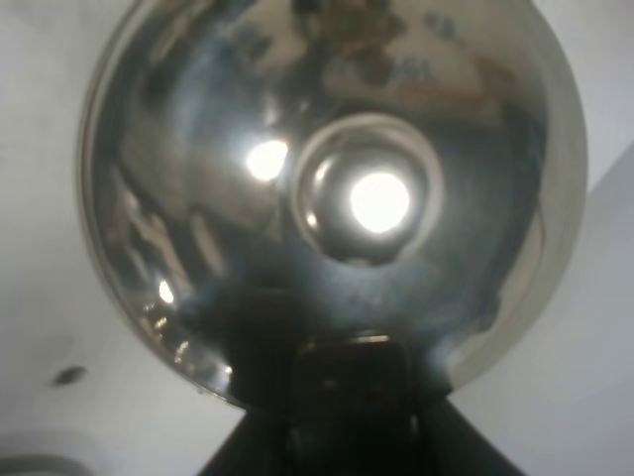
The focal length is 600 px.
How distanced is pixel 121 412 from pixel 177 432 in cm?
4.4

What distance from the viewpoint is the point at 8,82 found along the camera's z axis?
0.164 m

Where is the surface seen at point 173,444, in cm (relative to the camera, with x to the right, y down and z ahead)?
(-7.6, 10.6, 31.4)

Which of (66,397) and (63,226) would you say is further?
(66,397)

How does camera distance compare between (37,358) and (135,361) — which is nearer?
(37,358)

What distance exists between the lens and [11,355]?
221 mm

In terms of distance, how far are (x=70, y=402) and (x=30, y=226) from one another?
9.2 cm

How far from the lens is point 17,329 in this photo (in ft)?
0.705

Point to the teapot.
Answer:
(332, 199)

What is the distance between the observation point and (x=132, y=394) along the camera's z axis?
27.0cm

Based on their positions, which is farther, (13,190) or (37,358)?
(37,358)

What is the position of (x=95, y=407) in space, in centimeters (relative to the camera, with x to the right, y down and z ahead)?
(-9.7, 7.2, 26.2)

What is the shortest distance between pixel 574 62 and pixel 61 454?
30.9 centimetres

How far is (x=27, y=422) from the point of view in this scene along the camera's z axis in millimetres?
246

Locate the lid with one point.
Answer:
(371,192)

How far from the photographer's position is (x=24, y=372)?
229 millimetres

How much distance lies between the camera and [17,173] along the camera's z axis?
18.1cm

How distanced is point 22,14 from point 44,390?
14.7cm

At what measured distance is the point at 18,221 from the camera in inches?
7.49
